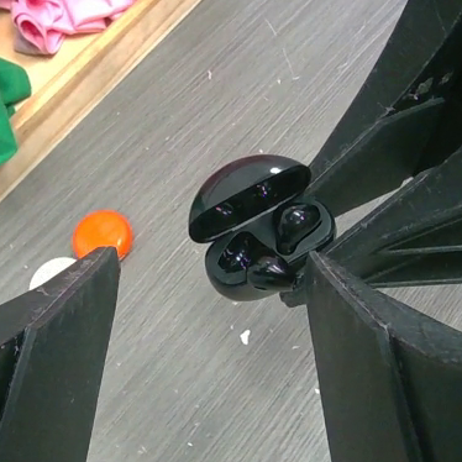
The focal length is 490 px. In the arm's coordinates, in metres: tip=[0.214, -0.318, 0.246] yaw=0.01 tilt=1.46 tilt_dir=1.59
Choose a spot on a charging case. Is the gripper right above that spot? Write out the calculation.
Charging case: pixel (253, 231)
Spot straight below the gripper: (215, 281)
Gap right in the picture ≈ 0.013 m
Gap up in the picture ≈ 0.017 m
Picture right, in the arm's axes = (cos(yaw), sin(yaw)) = (cos(0.01), sin(0.01)) = (1.000, 0.010)
Picture up, in the arm's axes = (-sin(yaw), cos(yaw)) = (-0.010, 1.000)
Move = gap right · picture right + gap up · picture up = 0.013 · (1.000, 0.010) + 0.017 · (-0.010, 1.000) = (0.013, 0.017) m
Goal = tip + move = (0.214, -0.318) + (0.013, 0.017) = (0.227, -0.301) m
Length of the move = √(0.013² + 0.017²) = 0.021 m
Lined up (within 0.02 m)? 0.021 ≥ 0.02, so no
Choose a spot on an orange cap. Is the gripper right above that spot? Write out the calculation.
Orange cap: pixel (101, 234)
Spot straight below the gripper: (215, 281)
Gap right in the picture ≈ -0.115 m
Gap up in the picture ≈ 0.128 m
Picture right, in the arm's axes = (cos(yaw), sin(yaw)) = (cos(0.01), sin(0.01)) = (1.000, 0.010)
Picture up, in the arm's axes = (-sin(yaw), cos(yaw)) = (-0.010, 1.000)
Move = gap right · picture right + gap up · picture up = -0.115 · (1.000, 0.010) + 0.128 · (-0.010, 1.000) = (-0.116, 0.127) m
Goal = tip + move = (0.214, -0.318) + (-0.116, 0.127) = (0.098, -0.191) m
Length of the move = √((-0.116)² + 0.127²) = 0.172 m
Lined up (within 0.02 m)? 0.172 ≥ 0.02, so no
